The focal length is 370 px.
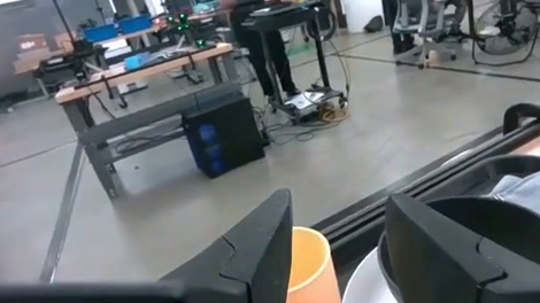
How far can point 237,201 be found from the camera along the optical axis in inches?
93.93

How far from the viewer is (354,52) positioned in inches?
200.49

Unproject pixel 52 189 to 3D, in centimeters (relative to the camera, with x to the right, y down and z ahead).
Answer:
(-186.5, 32.9, 339.4)

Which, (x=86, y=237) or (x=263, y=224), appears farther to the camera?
(x=86, y=237)

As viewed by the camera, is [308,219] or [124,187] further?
[124,187]

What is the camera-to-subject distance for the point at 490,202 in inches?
13.48

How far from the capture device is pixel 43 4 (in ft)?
16.260

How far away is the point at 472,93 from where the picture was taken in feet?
9.524

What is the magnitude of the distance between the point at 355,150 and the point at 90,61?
2205mm

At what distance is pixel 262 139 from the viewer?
111.66 inches

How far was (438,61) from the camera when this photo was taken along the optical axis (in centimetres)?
385.2

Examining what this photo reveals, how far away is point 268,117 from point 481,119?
1885 mm

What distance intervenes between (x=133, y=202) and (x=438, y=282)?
288.3 cm

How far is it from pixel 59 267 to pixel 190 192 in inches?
33.87

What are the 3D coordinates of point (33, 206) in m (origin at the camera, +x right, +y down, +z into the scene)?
(-1.874, 0.433, 3.158)

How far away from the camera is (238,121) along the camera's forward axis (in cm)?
269.8

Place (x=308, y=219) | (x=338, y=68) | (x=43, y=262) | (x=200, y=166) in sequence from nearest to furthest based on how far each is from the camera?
1. (x=308, y=219)
2. (x=43, y=262)
3. (x=200, y=166)
4. (x=338, y=68)

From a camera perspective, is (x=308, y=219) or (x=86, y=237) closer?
(x=308, y=219)

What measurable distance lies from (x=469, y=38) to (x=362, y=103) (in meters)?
1.572

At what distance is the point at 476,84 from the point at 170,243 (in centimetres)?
273.8

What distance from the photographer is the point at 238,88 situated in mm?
2791

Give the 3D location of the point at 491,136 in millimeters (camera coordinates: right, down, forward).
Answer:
(1417, -99, 2246)

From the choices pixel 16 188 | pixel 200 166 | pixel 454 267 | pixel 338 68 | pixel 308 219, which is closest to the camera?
pixel 454 267
